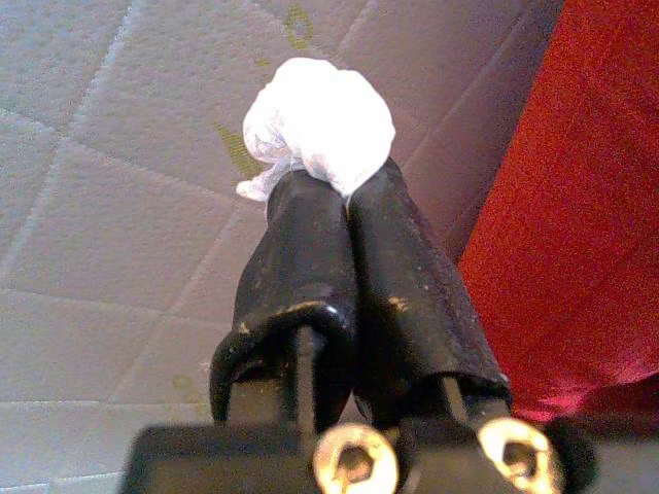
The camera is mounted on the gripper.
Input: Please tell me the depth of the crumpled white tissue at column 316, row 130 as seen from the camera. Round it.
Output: 0.07 metres
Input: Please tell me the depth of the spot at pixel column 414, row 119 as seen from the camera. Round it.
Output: 0.28 metres
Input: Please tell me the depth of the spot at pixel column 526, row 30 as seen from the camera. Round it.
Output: 0.27 metres
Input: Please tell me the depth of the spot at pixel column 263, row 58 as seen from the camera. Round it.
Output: 0.21 metres
